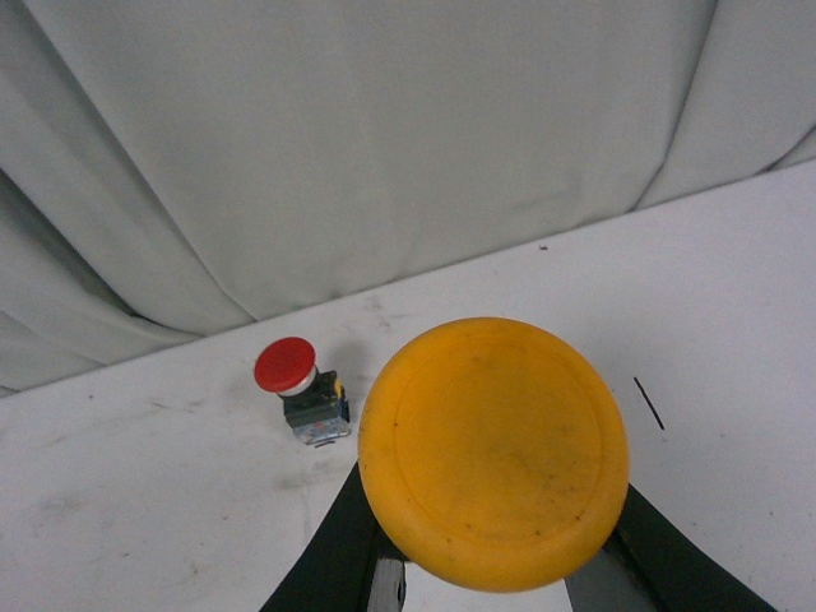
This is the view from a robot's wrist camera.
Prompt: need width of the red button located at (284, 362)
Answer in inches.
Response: Around 1.5 inches.

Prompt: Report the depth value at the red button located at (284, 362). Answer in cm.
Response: Around 29.7 centimetres.

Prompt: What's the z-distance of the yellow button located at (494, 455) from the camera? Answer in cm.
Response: Around 6.5 centimetres.

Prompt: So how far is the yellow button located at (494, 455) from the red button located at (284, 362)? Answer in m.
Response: Around 0.247 metres.

